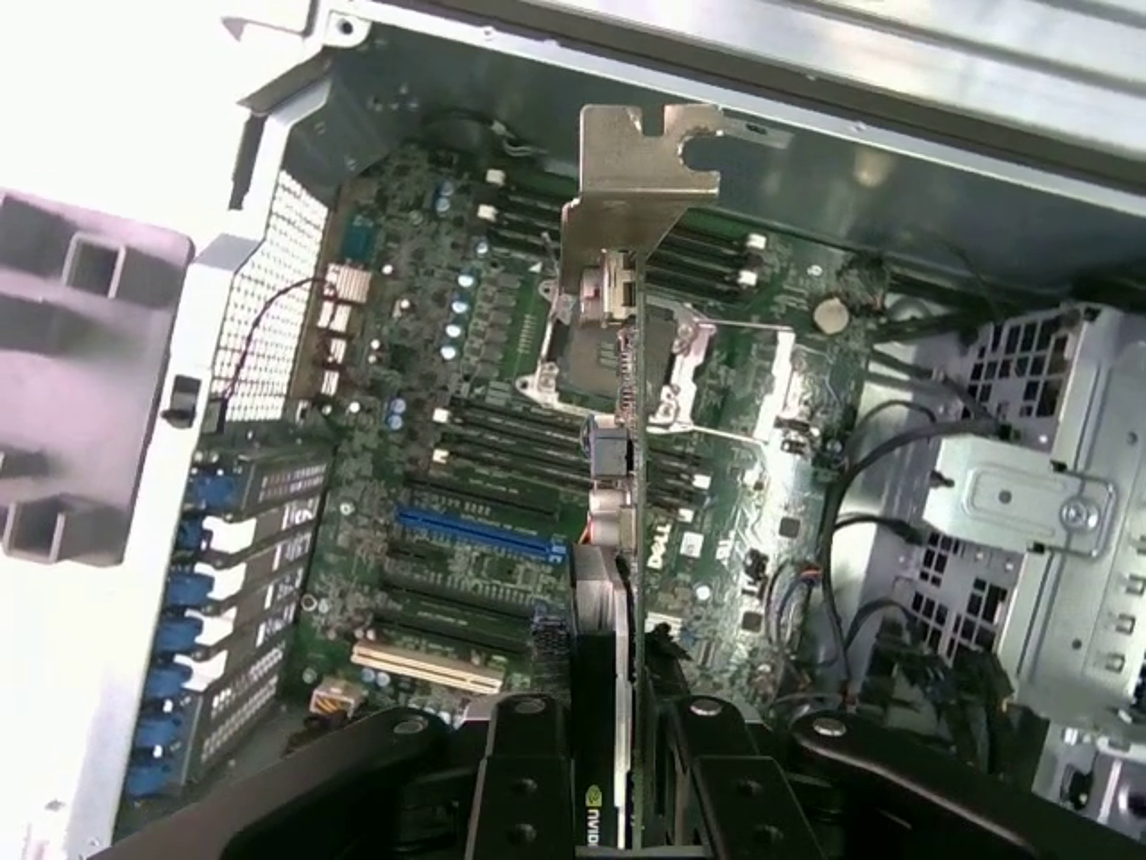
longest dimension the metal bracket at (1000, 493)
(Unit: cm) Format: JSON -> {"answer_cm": 8.5}
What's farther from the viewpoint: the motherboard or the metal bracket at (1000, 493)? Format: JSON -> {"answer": "motherboard"}
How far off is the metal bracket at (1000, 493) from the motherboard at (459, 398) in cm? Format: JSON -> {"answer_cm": 27.3}
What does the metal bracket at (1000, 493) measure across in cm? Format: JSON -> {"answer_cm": 4.8}
